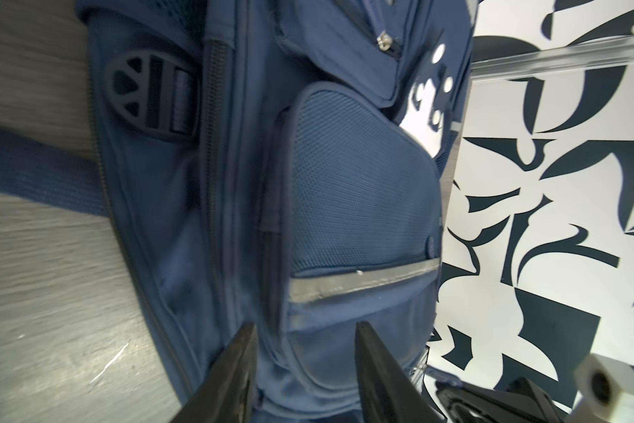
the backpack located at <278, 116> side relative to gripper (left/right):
Left.
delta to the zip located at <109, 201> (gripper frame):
Left by 8.7 centimeters, up by 4.1 centimeters, forward by 3.4 centimeters.
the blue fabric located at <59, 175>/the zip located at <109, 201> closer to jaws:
The zip.
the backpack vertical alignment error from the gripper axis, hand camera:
Up by 7.2 centimeters.
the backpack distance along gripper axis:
5.4 centimeters.
